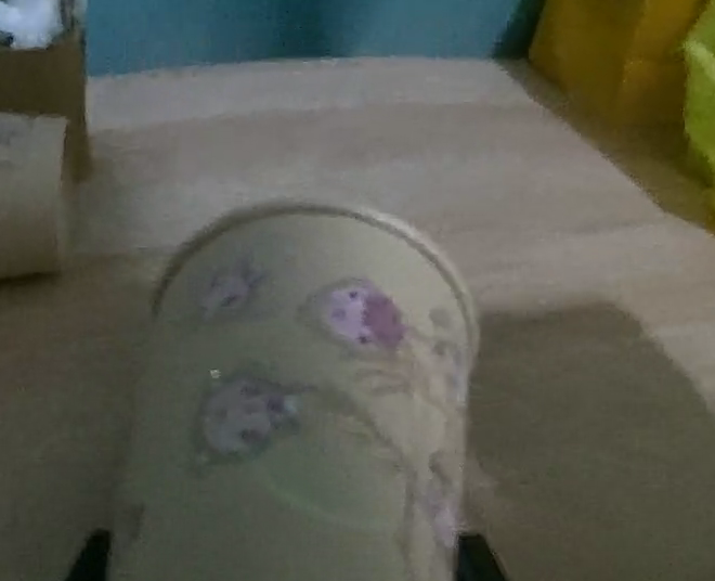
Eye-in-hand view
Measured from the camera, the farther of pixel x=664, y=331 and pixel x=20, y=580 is pixel x=664, y=331.
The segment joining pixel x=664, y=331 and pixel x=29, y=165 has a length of 9 inches.
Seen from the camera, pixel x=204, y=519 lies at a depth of 3 inches.
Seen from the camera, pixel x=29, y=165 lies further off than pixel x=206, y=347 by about 3 inches.
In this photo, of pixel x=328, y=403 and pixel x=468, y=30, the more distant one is pixel x=468, y=30.
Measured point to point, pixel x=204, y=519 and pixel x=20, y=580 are 3 inches apart.
